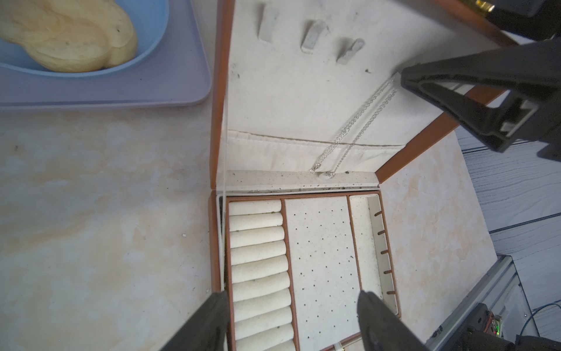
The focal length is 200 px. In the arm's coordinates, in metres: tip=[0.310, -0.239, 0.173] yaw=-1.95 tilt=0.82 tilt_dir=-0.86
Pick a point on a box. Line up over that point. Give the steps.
Box: at (218, 91)
Going straight down, the gripper lands at: (240, 267)
Gap right in the picture ≈ -0.038 m
Gap up in the picture ≈ 0.102 m
Picture right, in the arm's axes = (cos(yaw), sin(yaw)) = (cos(-1.95), sin(-1.95)) = (-0.370, -0.929)
Picture up, in the arm's axes = (-sin(yaw), cos(yaw)) = (0.929, -0.370)
Move = gap right × picture right + gap up × picture up = -0.038 × (-0.370, -0.929) + 0.102 × (0.929, -0.370) = (0.109, -0.002) m
New position = tip + move = (0.310, -0.239) + (0.109, -0.002) = (0.419, -0.241) m
Length of the move = √(0.109² + (-0.002)²) = 0.109 m
Lined up before moving (within 0.02 m)? 0.109 ≥ 0.02, so no
